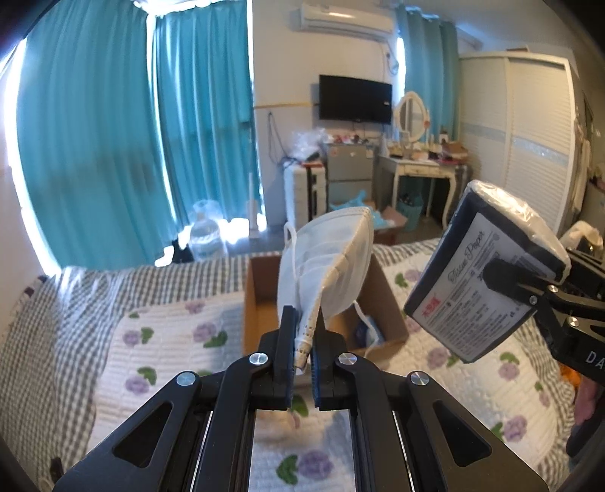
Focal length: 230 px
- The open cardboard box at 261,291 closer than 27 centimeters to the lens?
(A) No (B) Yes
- A
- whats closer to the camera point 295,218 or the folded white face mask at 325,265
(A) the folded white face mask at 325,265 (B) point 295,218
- A
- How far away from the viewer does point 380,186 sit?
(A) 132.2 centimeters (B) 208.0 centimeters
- B
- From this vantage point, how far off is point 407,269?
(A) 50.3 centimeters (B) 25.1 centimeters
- A
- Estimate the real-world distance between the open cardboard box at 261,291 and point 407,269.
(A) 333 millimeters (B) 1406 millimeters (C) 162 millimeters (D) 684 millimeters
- A
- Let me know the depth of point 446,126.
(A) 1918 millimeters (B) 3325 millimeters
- A
